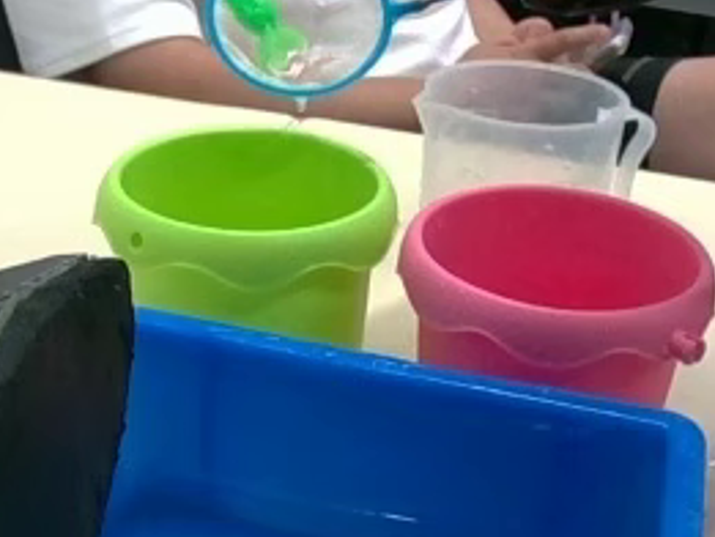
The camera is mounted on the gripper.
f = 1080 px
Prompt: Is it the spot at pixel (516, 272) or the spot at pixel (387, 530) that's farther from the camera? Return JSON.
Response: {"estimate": "spot at pixel (516, 272)"}

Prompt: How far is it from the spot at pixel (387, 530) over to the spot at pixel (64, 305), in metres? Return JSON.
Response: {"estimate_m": 0.276}

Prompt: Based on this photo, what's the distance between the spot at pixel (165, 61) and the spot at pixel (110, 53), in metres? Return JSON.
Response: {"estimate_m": 0.042}

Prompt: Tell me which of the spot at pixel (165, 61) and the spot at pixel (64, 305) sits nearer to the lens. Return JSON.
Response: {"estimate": "spot at pixel (64, 305)"}

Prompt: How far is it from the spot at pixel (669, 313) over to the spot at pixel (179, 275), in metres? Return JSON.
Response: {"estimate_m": 0.167}

